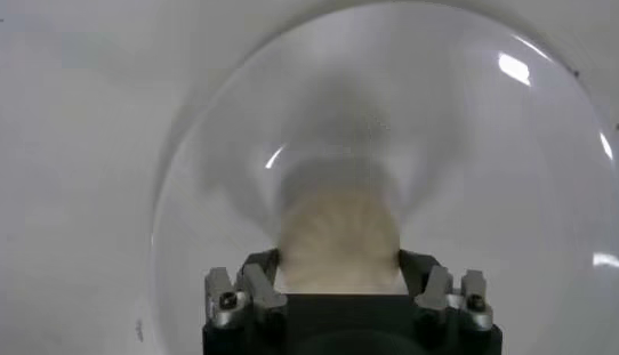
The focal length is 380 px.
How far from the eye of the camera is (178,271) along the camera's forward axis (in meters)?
0.245

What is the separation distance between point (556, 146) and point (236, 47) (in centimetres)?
22.2

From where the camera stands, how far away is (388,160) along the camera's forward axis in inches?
9.79

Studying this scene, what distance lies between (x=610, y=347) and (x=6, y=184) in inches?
16.57

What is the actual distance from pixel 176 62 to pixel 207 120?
1.74 inches

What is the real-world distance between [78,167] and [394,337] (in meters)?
0.214

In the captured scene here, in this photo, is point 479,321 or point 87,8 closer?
point 479,321

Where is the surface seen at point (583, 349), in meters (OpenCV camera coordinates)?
(0.195, 0.123, 0.260)

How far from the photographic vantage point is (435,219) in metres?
0.256

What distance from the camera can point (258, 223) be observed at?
246 mm

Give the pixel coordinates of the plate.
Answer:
(500, 188)

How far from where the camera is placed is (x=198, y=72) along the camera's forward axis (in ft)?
0.781

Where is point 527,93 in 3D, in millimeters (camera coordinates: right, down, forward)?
(145, -56, 242)

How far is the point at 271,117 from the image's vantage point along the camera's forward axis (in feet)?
0.776

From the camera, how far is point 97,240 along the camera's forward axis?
0.243m

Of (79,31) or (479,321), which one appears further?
(79,31)

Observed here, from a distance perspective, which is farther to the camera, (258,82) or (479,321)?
(258,82)

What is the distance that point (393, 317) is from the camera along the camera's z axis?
0.492ft
